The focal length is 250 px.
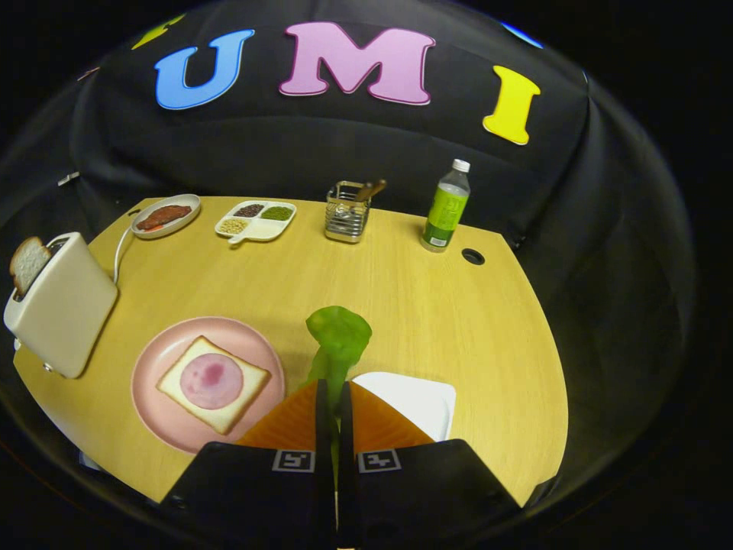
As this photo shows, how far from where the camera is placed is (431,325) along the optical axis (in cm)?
35.6

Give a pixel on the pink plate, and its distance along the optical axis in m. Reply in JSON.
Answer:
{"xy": [162, 413], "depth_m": 0.165}

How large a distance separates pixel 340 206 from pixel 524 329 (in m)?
0.417

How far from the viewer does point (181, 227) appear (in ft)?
1.533

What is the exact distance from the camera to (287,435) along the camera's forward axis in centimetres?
7.6

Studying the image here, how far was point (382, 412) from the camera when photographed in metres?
0.102

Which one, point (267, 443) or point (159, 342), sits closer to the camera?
point (267, 443)

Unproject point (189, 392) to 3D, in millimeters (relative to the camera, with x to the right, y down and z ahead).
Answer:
(-187, 145, 191)

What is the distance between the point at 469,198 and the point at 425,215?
0.490 ft

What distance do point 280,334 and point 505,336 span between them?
13.71 inches

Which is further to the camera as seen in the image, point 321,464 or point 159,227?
point 159,227

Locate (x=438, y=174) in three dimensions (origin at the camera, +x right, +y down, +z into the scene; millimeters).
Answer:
(203, -313, 615)

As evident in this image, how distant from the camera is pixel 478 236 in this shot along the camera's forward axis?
0.594 m

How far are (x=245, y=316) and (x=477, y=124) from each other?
0.729m

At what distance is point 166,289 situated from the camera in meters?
0.326

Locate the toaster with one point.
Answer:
(63,305)

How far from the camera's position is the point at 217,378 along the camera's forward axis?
21.3cm

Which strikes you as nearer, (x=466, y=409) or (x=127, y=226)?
(x=466, y=409)

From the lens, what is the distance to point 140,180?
54.7cm
